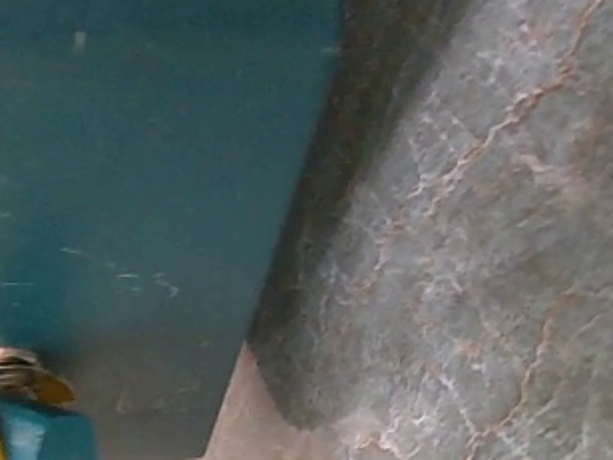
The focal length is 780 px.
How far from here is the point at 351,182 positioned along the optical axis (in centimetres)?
15.9

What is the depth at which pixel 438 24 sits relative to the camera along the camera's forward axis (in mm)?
131

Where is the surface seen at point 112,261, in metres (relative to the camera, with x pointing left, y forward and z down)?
(0.028, 0.111, 0.005)

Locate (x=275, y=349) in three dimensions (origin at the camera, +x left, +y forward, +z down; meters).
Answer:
(0.008, 0.199, 0.031)

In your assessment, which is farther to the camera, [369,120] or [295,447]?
[295,447]

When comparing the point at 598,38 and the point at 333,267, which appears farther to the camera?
the point at 333,267

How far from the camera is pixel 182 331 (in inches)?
5.38

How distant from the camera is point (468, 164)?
5.02 inches

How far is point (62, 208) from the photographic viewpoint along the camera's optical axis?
0.320 ft

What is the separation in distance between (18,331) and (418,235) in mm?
70

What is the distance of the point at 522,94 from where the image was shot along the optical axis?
116mm

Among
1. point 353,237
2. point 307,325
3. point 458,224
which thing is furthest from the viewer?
point 307,325

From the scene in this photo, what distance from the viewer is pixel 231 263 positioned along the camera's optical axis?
121 millimetres

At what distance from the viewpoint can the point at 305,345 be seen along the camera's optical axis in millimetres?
184

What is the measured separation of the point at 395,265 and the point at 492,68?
4.2cm

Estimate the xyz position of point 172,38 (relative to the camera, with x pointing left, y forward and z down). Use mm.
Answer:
(14, 82, -19)

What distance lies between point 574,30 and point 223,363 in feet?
0.287

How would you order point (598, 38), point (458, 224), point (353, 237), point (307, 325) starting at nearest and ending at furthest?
1. point (598, 38)
2. point (458, 224)
3. point (353, 237)
4. point (307, 325)

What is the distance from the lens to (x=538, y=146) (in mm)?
114

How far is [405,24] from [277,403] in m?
0.105

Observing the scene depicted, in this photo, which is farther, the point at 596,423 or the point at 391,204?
the point at 391,204

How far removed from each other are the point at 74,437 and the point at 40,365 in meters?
0.018

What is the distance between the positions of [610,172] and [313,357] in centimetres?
9.3
